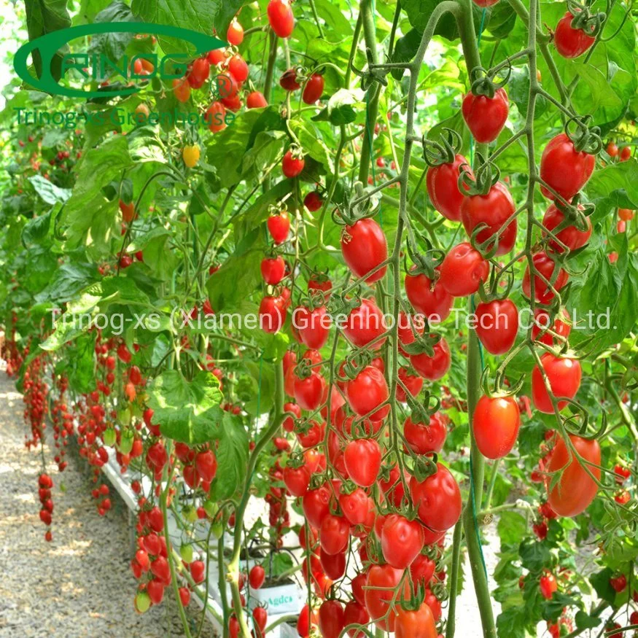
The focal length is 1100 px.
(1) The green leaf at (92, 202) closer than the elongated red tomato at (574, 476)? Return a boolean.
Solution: false
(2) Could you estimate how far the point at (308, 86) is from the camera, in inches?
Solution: 36.8 inches from the camera.
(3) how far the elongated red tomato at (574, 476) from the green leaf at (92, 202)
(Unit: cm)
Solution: I'd say 73.5 centimetres.
